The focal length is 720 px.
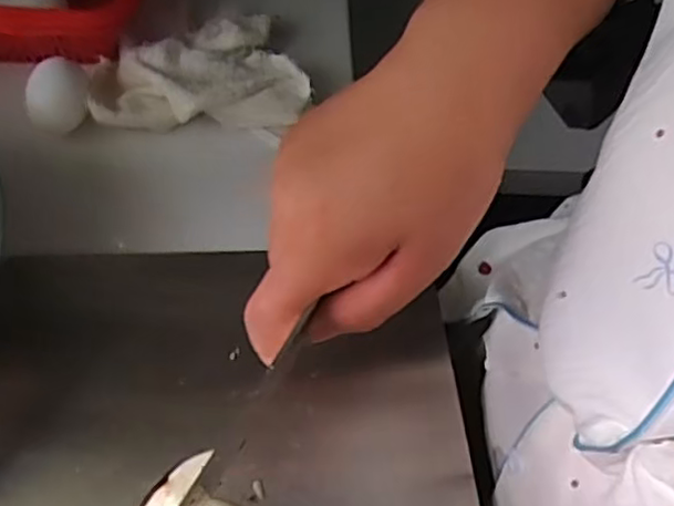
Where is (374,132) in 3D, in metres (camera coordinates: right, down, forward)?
(0.014, -0.045, 0.273)

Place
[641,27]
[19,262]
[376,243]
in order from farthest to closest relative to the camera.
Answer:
[19,262], [641,27], [376,243]

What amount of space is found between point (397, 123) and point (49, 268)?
26.3 centimetres

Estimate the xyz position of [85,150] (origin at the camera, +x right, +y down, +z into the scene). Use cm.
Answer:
(-17.3, -7.1, 48.2)

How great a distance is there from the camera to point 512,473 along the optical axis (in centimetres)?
38.0

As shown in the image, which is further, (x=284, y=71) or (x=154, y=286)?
(x=284, y=71)

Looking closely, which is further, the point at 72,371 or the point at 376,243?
the point at 72,371

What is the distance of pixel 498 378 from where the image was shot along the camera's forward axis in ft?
1.340

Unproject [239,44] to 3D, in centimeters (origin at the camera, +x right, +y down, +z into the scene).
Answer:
(-7.1, -14.9, 51.5)

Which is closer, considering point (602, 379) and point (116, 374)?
point (602, 379)

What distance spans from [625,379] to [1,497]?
0.379 metres

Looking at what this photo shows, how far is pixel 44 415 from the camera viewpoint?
1.482ft

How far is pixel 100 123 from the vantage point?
0.475 meters

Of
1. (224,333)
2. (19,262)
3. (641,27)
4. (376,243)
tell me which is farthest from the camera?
(224,333)

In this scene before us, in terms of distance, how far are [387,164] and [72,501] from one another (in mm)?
331

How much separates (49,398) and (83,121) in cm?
18.6

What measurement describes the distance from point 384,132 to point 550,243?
0.725ft

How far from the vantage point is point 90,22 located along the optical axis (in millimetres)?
465

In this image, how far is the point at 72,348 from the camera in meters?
0.451

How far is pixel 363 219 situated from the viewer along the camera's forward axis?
10.49 inches

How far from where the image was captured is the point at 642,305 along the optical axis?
0.267 meters

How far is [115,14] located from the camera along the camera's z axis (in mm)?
466
